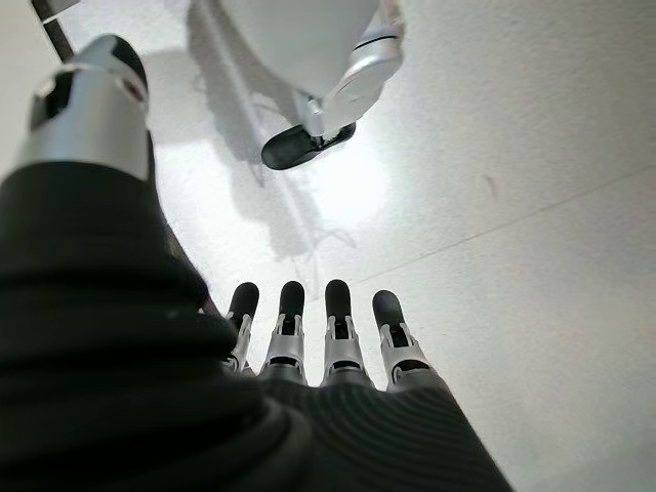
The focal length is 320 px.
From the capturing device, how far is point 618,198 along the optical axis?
1.961ft

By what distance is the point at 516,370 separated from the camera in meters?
0.697

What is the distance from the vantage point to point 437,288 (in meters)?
0.644

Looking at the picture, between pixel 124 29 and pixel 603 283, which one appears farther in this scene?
pixel 603 283

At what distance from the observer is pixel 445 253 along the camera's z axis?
62.3 cm

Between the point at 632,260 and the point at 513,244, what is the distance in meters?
0.237

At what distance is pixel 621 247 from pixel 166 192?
2.797 feet

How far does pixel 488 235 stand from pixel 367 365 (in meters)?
0.360

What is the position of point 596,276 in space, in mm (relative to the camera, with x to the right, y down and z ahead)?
(558, 97, 640)

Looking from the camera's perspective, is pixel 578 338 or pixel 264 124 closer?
pixel 264 124

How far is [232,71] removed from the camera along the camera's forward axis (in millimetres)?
539

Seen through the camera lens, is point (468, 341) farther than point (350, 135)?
Yes

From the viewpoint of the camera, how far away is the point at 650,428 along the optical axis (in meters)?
0.744

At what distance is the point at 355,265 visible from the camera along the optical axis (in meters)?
0.629

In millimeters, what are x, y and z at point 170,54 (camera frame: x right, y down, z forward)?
(-221, -278, 531)

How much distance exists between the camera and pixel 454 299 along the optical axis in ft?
2.138

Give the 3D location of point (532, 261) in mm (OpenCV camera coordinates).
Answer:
(431, 68, 630)

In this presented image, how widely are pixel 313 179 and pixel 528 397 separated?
2.176 ft

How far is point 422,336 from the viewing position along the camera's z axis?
0.675 meters

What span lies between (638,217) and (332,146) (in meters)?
0.580

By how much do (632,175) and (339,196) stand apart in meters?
0.519
